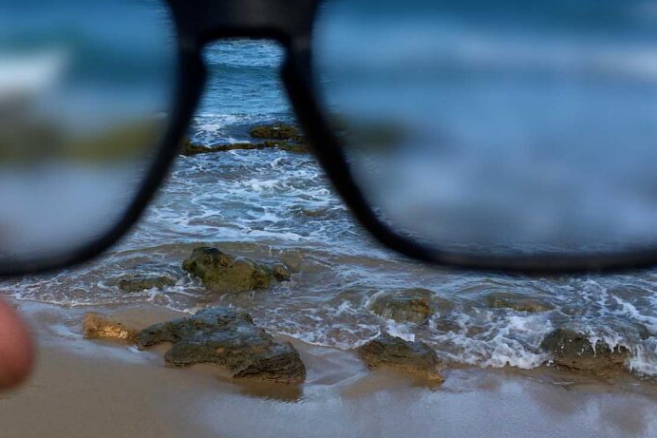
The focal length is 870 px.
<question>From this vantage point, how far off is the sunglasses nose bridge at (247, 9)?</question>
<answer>The sunglasses nose bridge at (247, 9) sits about 10.4 cm away.</answer>
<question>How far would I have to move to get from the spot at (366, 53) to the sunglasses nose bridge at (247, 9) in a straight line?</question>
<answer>It comes to 2.2 cm.</answer>
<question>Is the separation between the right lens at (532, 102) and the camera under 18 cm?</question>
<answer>yes</answer>
